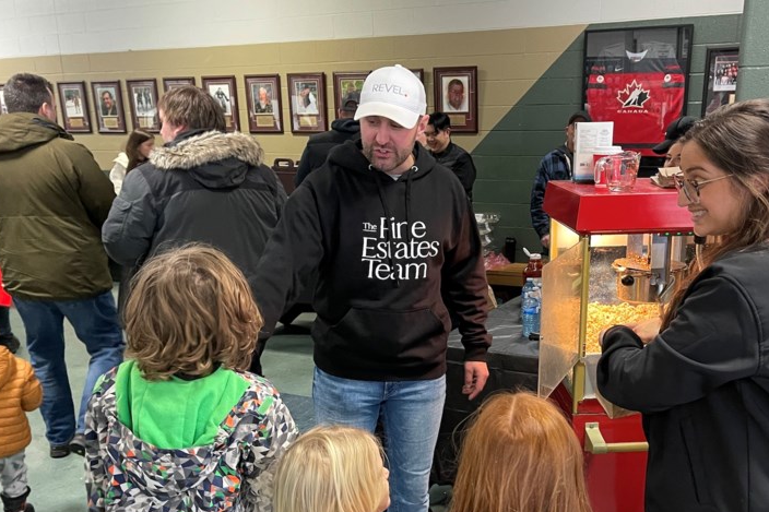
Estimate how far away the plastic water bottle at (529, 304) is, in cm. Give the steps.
Endpoints: (532, 277), (529, 338)
Actual size ≈ 25.0 cm
Size in the image = sqrt((532 - 529)^2 + (338 - 277)^2) = 61 px
Focal length ≈ 750 px
Distance = focal length * actual size / size in the image = 750 * 25.0 / 61 = 307.4 cm
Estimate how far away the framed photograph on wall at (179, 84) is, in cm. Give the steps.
Endpoints: (162, 85), (195, 84)
Actual size ≈ 31.2 cm
Size in the image = sqrt((195 - 162)^2 + (85 - 84)^2) = 33 px
Distance = focal length * actual size / size in the image = 750 * 31.2 / 33 = 709.1 cm
